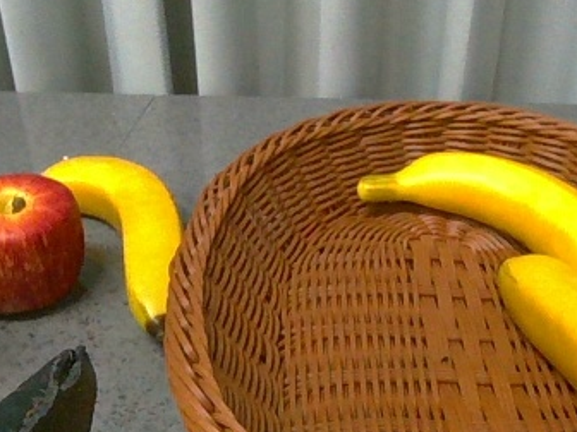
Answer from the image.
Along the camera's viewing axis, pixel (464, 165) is 15.8 inches out.
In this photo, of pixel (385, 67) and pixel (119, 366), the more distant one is pixel (385, 67).
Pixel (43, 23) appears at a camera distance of 25.0 inches.
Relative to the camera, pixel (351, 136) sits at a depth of 16.4 inches.
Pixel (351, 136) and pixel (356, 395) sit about 6.9 inches from each other.
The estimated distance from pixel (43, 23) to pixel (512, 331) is 20.2 inches.
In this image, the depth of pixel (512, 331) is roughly 12.9 inches.
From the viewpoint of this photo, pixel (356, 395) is 11.6 inches away.
